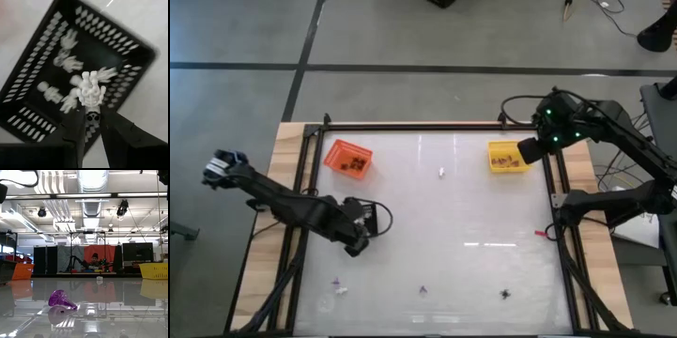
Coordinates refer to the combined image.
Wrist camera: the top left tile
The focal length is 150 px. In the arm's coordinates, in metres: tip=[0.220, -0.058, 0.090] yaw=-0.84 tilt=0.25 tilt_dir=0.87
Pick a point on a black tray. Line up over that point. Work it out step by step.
Black tray: at (67, 80)
Going straight down, the gripper lands at: (92, 111)
Gap right in the picture ≈ -0.028 m
Gap up in the picture ≈ 0.017 m
Picture right, in the arm's axes = (cos(yaw), sin(yaw)) = (cos(-0.84), sin(-0.84)) = (0.667, -0.745)
Picture up, in the arm's axes = (-sin(yaw), cos(yaw)) = (0.745, 0.667)
Move = gap right · picture right + gap up · picture up = -0.028 · (0.667, -0.745) + 0.017 · (0.745, 0.667) = (-0.006, 0.032) m
Target = tip + move = (0.220, -0.058) + (-0.006, 0.032) = (0.214, -0.026) m
Length of the move = √((-0.006)² + 0.032²) = 0.033 m
Lined up already (within 0.02 m)? 0.033 ≥ 0.02, so no
